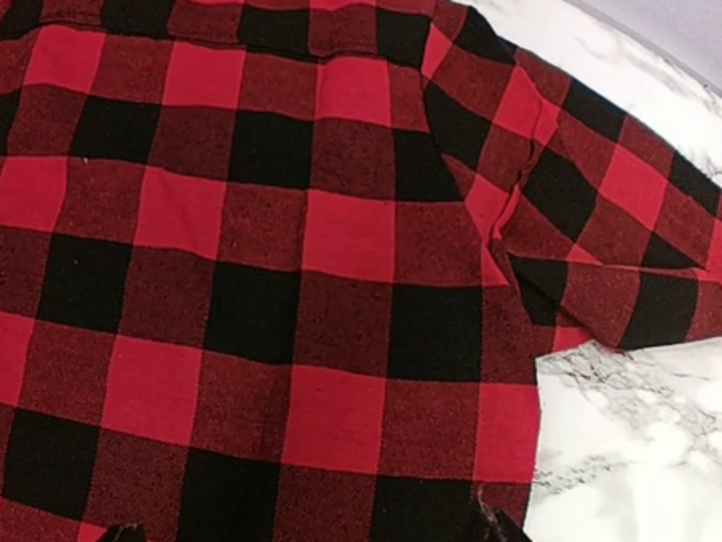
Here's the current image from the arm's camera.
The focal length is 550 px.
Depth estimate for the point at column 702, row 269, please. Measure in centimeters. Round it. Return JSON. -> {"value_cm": 25}
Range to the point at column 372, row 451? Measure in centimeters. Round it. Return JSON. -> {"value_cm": 21}
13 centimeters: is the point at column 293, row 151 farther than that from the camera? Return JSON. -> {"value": true}
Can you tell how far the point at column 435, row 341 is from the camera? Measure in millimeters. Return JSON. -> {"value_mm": 228}
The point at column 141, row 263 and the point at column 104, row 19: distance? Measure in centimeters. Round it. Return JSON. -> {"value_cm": 14}
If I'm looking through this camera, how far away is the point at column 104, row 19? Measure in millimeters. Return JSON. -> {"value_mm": 254}
